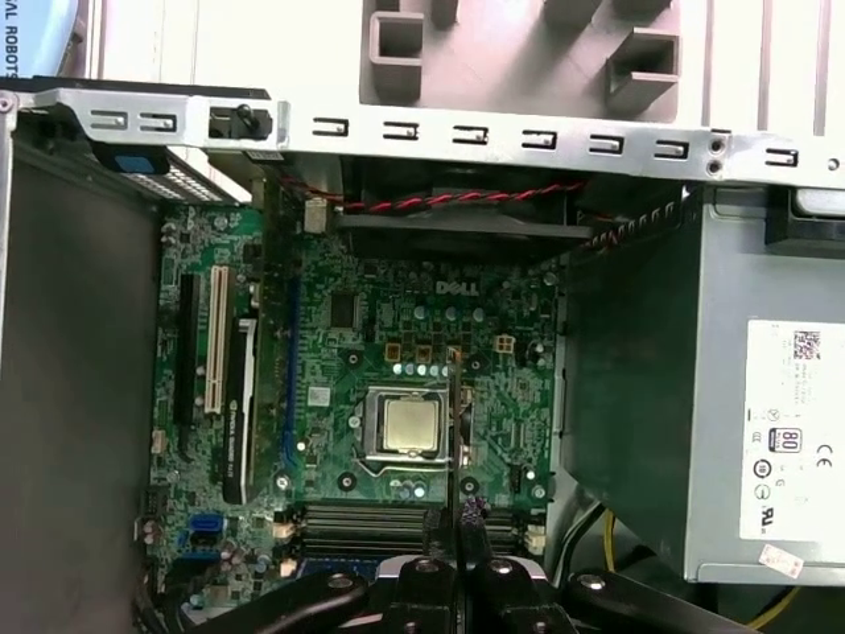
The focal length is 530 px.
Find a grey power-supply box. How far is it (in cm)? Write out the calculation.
Position in the image: (705, 337)
Opposite edges: (704, 190), (704, 581)
Apparent span = 581 − 190 = 391 px
Actual span ≈ 13.8 cm
Distance = focal length × actual span / apparent span = 530 × 13.8 / 391 = 18.7 cm
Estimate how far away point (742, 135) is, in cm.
17.0
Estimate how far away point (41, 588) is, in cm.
22.8
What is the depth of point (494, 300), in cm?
32.4
